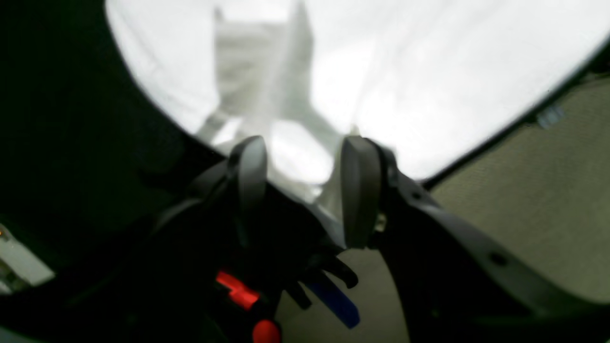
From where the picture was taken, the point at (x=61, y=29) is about 13.7 centimetres away.
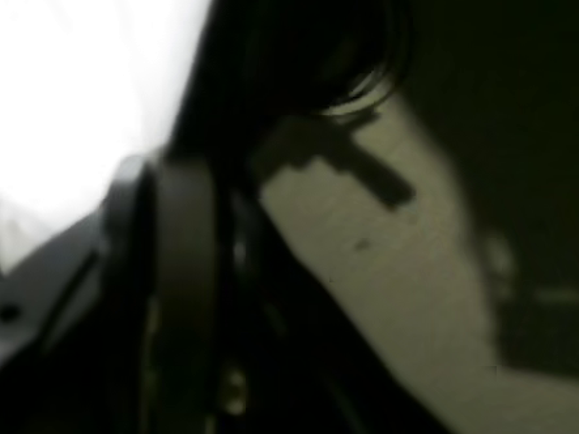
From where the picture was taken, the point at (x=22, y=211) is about 16.8 centimetres away.
